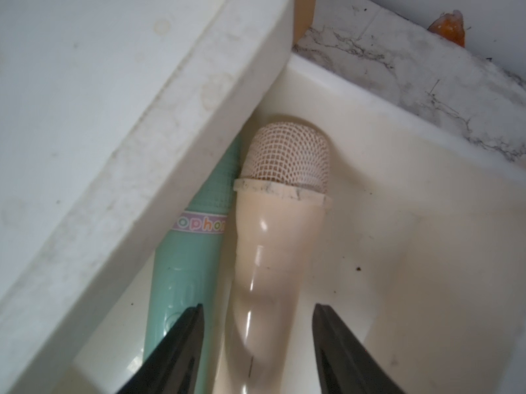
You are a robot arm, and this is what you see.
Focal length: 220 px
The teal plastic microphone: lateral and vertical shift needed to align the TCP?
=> 3.1 cm left / 1.9 cm up
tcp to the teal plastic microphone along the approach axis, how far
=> 2.0 cm
